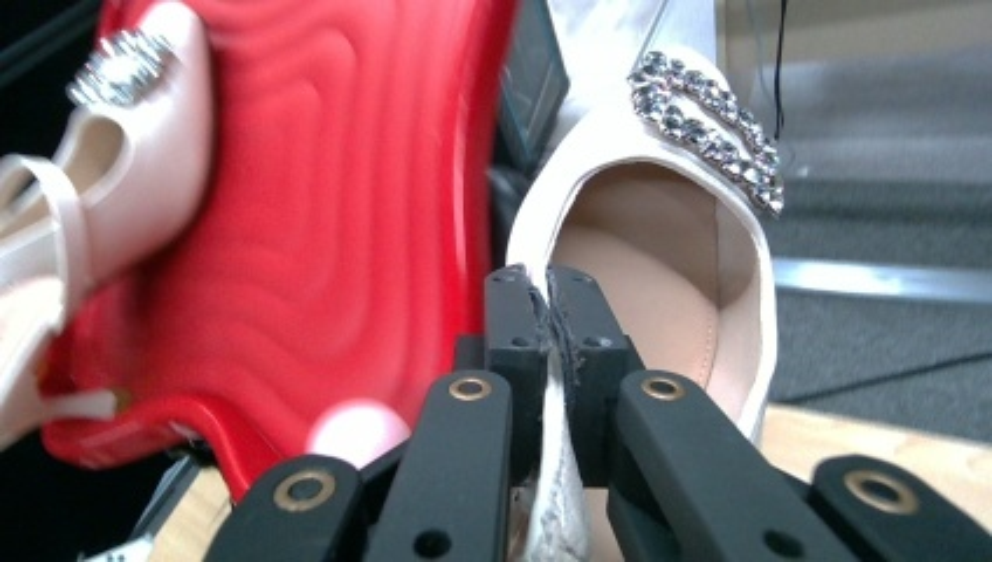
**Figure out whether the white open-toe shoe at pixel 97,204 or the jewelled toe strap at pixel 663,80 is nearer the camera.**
jewelled toe strap

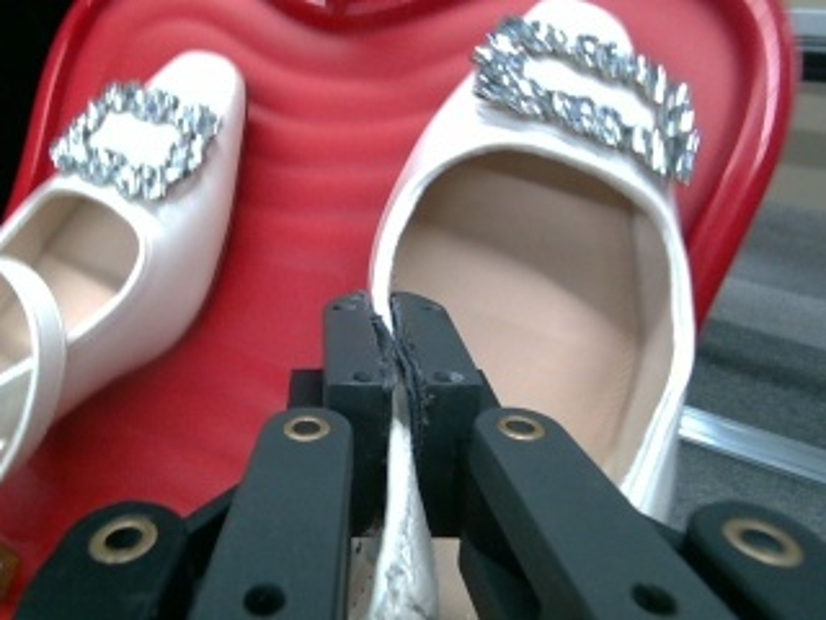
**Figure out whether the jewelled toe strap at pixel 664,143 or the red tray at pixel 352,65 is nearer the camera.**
jewelled toe strap

